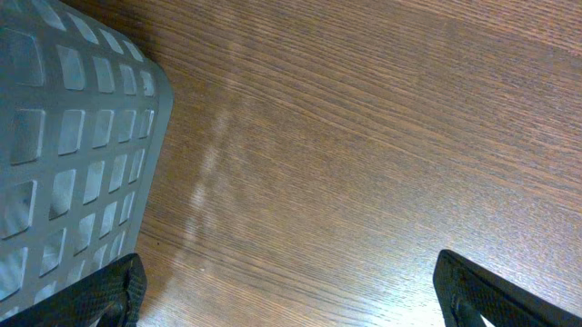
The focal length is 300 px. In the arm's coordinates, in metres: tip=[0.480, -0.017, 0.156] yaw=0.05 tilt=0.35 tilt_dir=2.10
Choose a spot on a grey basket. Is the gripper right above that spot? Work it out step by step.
Grey basket: at (85, 91)
Going straight down, the gripper lands at: (321, 176)
Offset right in the picture ≈ -0.116 m
Offset up in the picture ≈ 0.063 m
Picture right, in the arm's axes = (cos(yaw), sin(yaw)) = (cos(0.05), sin(0.05)) = (0.999, 0.050)
Picture up, in the arm's axes = (-sin(yaw), cos(yaw)) = (-0.050, 0.999)
Move = offset right * picture right + offset up * picture up = -0.116 * (0.999, 0.050) + 0.063 * (-0.050, 0.999) = (-0.119, 0.057) m
New position = tip + move = (0.480, -0.017) + (-0.119, 0.057) = (0.361, 0.040) m
Length of the move = sqrt((-0.119)^2 + 0.057^2) = 0.132 m
Lined up (within 0.02 m)? 0.132 >= 0.02, so no
